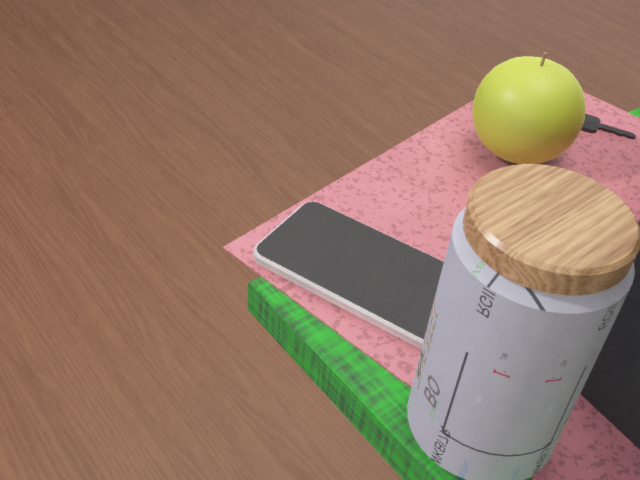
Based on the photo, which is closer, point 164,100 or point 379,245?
point 379,245

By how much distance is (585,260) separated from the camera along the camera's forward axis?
32.2 centimetres

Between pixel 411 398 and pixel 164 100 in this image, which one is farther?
pixel 164 100

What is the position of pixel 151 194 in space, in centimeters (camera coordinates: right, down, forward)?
(-34.9, -9.4, 168.8)

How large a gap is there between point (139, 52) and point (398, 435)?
6.109ft

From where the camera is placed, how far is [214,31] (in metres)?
2.25

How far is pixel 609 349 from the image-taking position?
436 mm

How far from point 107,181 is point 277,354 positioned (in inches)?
22.91

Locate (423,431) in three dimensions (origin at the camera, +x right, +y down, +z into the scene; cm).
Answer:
(5.3, 9.7, 41.4)

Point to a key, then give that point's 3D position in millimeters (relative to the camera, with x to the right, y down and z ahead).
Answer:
[596,125], at (231, -96, 683)

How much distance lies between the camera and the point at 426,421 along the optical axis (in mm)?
409

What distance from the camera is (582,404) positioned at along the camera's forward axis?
46.0 centimetres

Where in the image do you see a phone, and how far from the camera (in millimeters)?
[355, 268], 516 millimeters

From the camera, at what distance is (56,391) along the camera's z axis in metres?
1.29

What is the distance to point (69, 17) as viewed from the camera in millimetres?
2234

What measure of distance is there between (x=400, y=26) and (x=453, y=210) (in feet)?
6.21

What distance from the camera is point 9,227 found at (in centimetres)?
157.3

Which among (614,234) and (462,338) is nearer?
(614,234)

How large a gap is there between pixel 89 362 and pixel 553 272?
1.14 m
